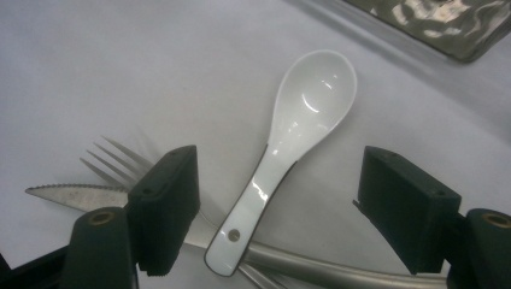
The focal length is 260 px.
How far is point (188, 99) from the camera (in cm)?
17.2
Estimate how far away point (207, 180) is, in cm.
15.5
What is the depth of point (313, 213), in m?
0.145
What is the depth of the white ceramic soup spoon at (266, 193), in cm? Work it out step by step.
Physical span ≈ 13.4 cm
Edge pixels: (226, 274), (337, 53)
Span in the image = √((337 - 226)² + (274 - 53)²) = 247 px
Distance = focal length × physical span / span in the image = 260 × 13.4 / 247 = 14.1 cm
